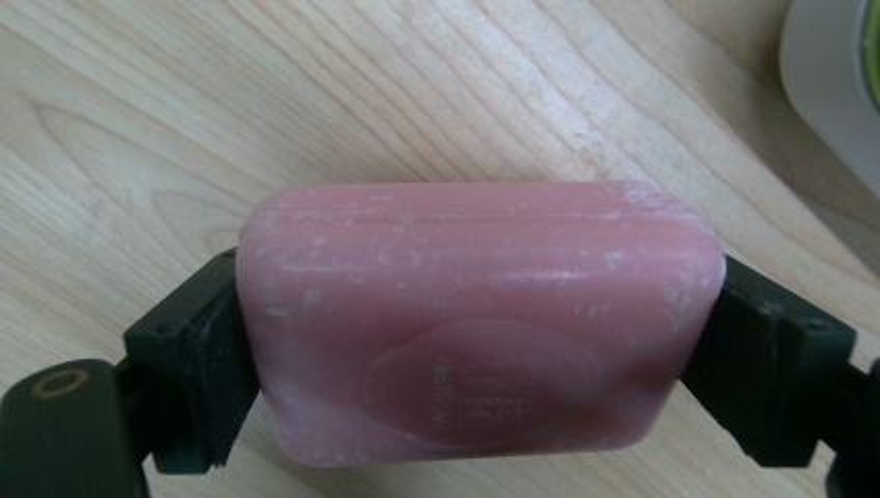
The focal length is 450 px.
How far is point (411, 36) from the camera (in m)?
0.104
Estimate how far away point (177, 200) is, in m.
0.112
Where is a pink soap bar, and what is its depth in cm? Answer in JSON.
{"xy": [474, 314], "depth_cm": 6.3}
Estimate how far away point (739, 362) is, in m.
0.069
